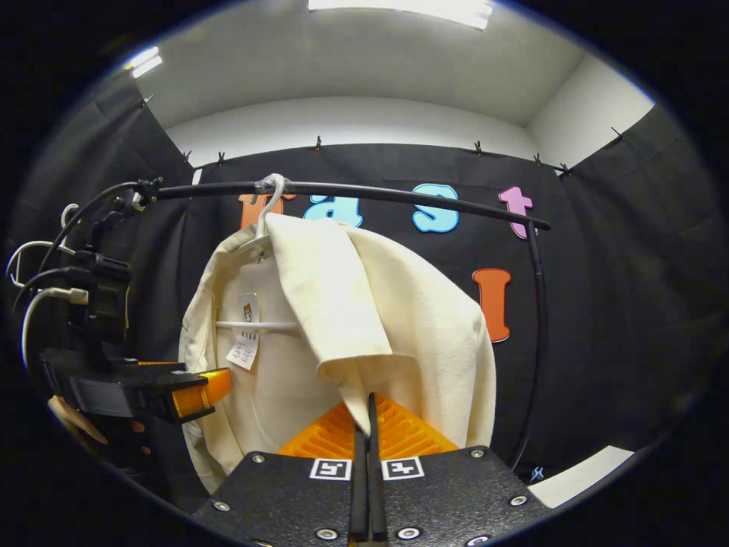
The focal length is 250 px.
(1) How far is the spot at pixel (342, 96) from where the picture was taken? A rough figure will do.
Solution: 168 cm or so.
